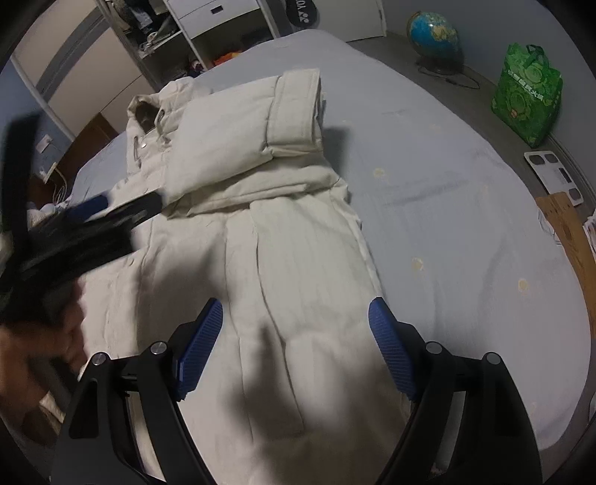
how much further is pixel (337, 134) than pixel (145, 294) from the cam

I'd say 2.2 inches.

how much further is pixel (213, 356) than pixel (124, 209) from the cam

I'd say 1.5 inches.

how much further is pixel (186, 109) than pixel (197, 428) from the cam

I'd say 5.8 inches.

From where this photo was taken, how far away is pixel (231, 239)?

That's 8.4 inches.

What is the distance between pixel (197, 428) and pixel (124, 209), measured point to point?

6.4 inches

